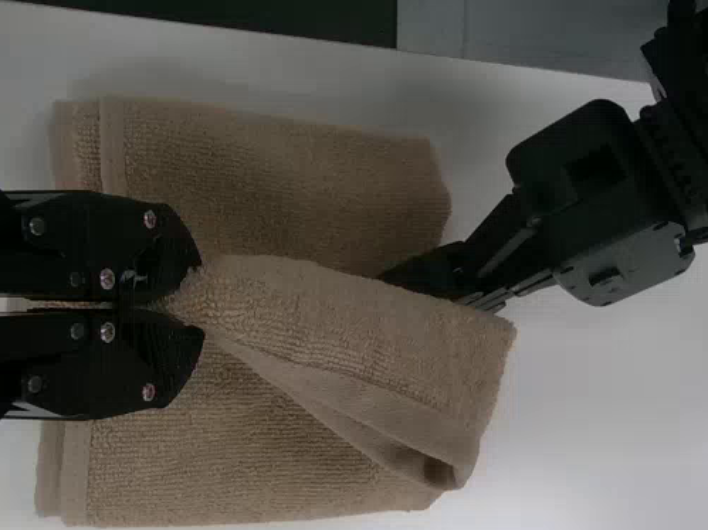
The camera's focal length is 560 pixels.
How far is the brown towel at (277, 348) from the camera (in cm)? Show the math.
Real size ≈ 21.3 cm
Edges: (270, 520), (288, 119)
Size in the image = √((288 − 270)² + (520 − 119)²) = 401 px
Distance = focal length × real size ÷ size in the image = 560 × 21.3 ÷ 401 = 29.7 cm
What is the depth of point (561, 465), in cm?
38.7
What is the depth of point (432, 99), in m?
0.31
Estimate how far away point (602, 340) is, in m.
0.38
